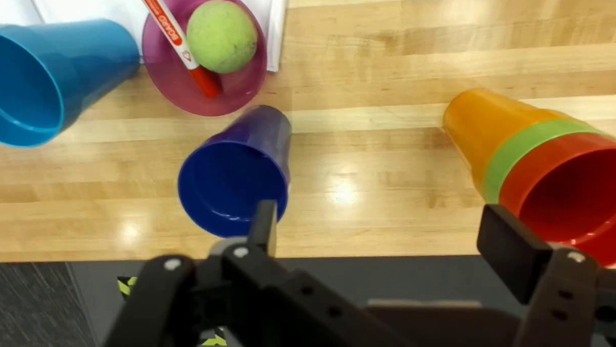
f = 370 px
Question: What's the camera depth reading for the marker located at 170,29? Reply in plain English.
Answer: Depth: 13.2 inches.

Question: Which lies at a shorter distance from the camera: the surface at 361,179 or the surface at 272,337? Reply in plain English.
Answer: The closer one is the surface at 272,337.

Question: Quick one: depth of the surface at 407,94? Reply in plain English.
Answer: 15.7 inches.

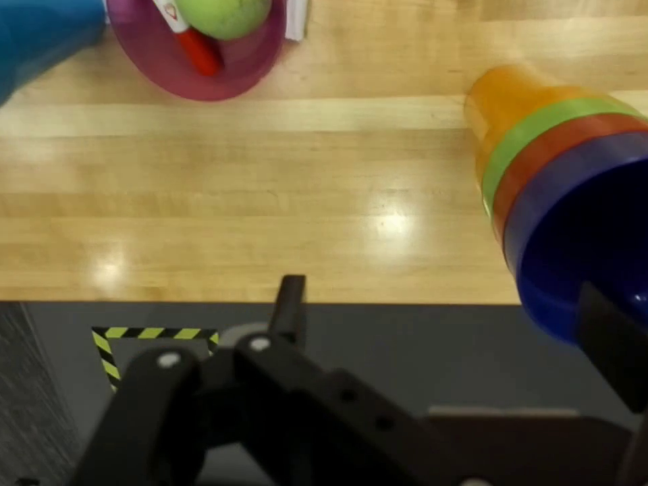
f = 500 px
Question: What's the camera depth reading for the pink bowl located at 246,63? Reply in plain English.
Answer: Depth: 14.6 inches.

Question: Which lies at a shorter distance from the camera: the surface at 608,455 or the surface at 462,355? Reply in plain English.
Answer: The closer one is the surface at 608,455.

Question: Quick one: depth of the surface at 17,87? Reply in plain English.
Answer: 11.6 inches.

